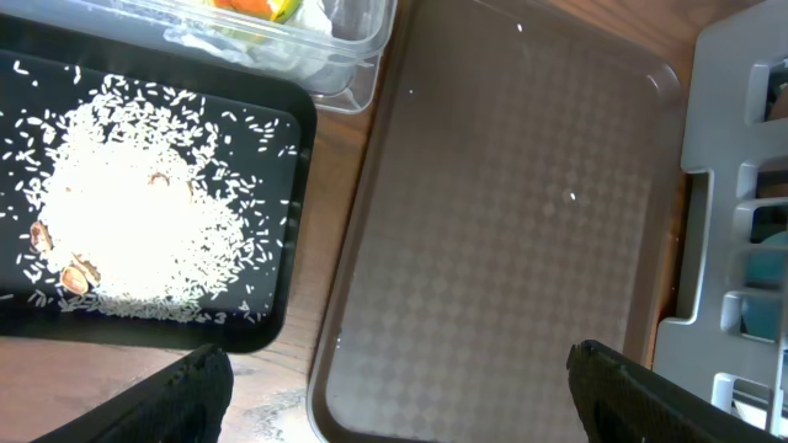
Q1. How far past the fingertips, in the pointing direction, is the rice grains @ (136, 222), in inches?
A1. ~7.2 in

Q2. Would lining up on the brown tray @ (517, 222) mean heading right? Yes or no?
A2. Yes

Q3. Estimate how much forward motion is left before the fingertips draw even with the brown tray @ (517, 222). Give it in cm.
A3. ~25.4 cm

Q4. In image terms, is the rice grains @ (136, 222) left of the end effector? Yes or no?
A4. Yes

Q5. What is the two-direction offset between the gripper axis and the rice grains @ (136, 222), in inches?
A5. 7.4 in left; 2.1 in down

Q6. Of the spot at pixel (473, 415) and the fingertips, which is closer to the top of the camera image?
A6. The fingertips

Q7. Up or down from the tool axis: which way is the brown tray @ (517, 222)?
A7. Down

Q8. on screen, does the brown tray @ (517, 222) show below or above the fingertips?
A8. Above

